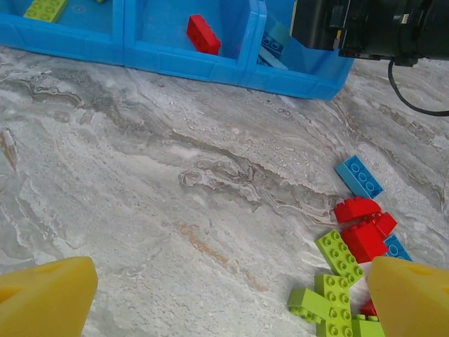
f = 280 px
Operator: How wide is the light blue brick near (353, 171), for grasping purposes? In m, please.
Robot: About 0.038m.
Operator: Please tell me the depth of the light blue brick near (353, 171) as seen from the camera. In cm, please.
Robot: Maybe 38.6cm.
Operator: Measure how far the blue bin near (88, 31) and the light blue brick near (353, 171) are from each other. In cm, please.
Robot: It's about 38.1cm.
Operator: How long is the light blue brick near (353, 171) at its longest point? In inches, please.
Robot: It's 2.5in long.
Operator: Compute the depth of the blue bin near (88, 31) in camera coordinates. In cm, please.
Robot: 31.3cm.
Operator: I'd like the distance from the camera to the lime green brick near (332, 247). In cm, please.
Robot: 33.7cm, roughly.
